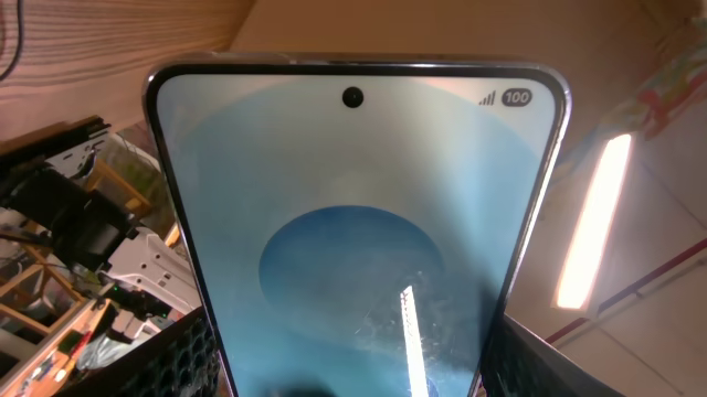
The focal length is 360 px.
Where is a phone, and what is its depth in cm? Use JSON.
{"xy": [357, 170], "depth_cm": 6.8}
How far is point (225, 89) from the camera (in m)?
0.062
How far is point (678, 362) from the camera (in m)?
1.970
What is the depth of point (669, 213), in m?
1.805
